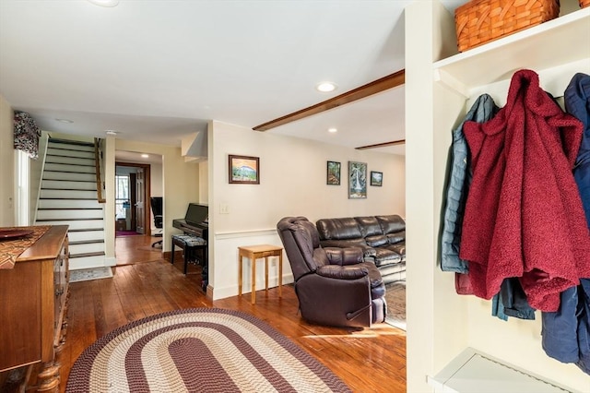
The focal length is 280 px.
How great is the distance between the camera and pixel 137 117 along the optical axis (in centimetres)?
328

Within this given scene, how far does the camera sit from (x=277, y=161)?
400 cm

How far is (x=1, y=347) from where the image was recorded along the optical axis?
1224 millimetres

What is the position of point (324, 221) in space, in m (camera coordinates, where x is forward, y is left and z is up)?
(4.36, -0.46, -0.39)

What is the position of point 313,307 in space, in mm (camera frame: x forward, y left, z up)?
(2660, -179, -1051)

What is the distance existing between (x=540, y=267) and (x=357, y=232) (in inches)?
149

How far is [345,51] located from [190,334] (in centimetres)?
253

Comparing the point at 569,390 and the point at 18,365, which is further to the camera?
the point at 18,365

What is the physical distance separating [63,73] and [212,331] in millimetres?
2351

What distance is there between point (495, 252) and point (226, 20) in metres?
1.55

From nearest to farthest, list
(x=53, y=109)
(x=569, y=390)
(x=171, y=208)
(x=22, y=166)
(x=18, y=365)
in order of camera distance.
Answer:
(x=569, y=390) → (x=18, y=365) → (x=53, y=109) → (x=22, y=166) → (x=171, y=208)

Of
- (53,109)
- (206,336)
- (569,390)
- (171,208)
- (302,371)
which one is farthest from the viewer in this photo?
(171,208)

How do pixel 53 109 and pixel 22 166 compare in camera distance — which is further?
pixel 22 166

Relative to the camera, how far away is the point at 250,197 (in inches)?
146

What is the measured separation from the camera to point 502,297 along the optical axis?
40.8 inches

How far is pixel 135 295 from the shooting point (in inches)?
136

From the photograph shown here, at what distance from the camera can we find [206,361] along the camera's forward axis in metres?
2.07

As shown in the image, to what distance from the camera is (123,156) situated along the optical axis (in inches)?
265

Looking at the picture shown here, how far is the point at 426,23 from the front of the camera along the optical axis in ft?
3.88

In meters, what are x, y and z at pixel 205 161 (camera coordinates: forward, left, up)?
(5.52, 1.76, 0.68)

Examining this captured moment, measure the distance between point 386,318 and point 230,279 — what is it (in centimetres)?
188

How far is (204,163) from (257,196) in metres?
2.35
